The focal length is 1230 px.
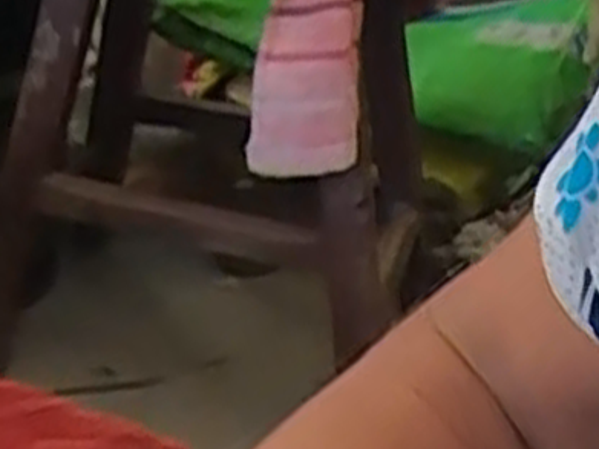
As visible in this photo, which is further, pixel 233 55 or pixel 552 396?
pixel 233 55

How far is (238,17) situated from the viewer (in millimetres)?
1148

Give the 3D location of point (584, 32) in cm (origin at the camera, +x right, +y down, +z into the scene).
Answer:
(26.6, -17.9, 113.4)

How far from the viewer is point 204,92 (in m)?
1.227

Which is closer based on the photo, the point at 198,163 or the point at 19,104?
the point at 19,104

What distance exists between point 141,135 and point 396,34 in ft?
1.129

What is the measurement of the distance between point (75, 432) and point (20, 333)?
0.814 meters

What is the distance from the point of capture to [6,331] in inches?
46.38

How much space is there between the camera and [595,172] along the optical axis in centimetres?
30.8

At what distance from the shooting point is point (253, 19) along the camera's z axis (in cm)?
116.2

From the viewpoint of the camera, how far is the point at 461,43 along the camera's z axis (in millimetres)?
1166

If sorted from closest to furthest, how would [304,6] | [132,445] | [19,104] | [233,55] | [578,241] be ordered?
1. [578,241]
2. [132,445]
3. [304,6]
4. [19,104]
5. [233,55]

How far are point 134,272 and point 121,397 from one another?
152 mm

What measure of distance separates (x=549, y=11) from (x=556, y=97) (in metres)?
0.109

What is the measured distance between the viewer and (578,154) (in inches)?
12.38

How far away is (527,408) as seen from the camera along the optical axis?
0.338 meters

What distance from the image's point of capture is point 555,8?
1.198m

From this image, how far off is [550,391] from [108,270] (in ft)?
2.975

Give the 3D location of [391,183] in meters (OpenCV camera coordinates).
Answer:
(0.076, -0.034, 1.017)

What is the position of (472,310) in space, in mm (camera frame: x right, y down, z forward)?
(51, 25, 360)

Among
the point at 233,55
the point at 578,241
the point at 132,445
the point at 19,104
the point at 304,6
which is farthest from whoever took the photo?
the point at 233,55

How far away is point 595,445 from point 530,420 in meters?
0.019

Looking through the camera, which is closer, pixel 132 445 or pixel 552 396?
pixel 552 396
